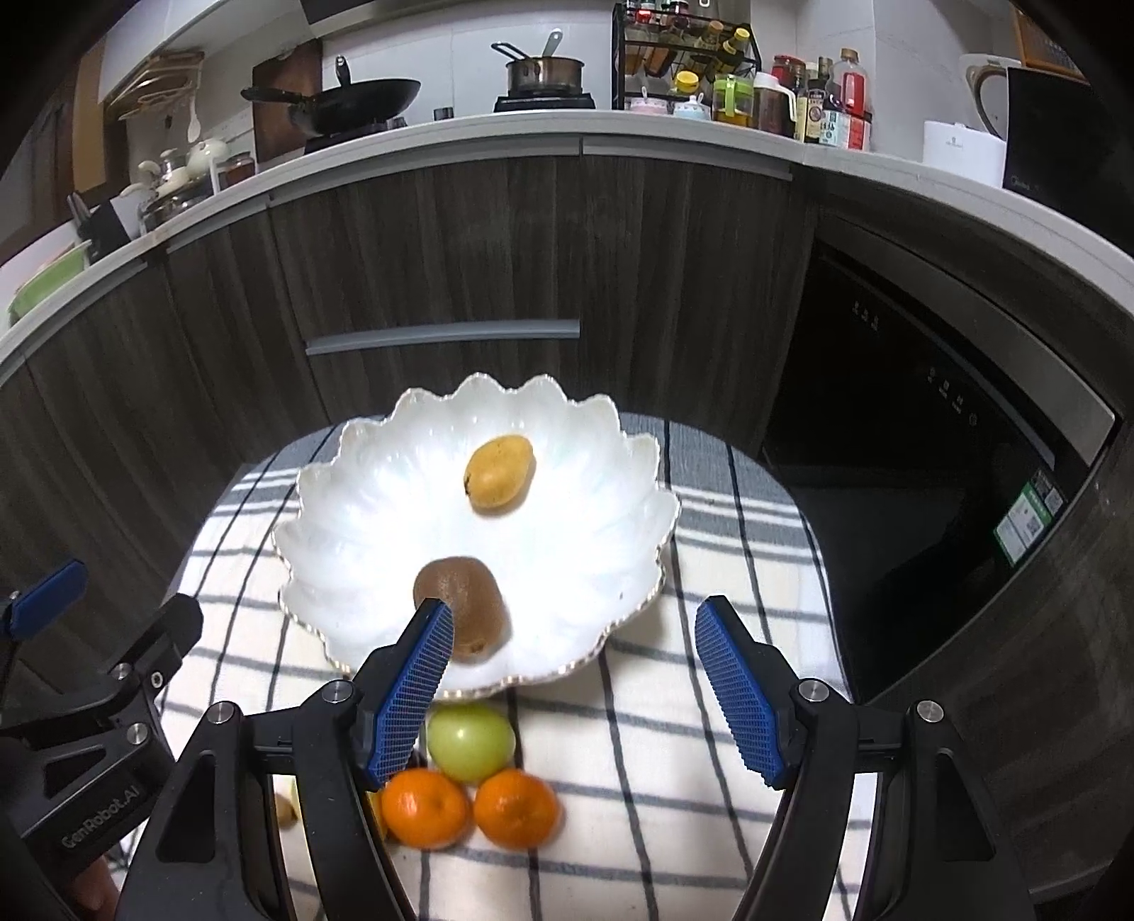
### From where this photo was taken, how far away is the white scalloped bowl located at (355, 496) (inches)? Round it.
Its depth is about 13 in.

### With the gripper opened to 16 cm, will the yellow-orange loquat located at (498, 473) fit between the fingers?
yes

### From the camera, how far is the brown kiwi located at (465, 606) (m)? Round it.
Close to 0.24 m.

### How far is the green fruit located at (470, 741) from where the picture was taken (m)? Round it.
Its depth is about 0.19 m.

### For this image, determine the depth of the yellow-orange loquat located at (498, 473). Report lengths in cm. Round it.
About 34 cm from the camera.

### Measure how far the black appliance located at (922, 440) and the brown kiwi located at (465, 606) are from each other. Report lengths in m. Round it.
It's about 0.50 m.

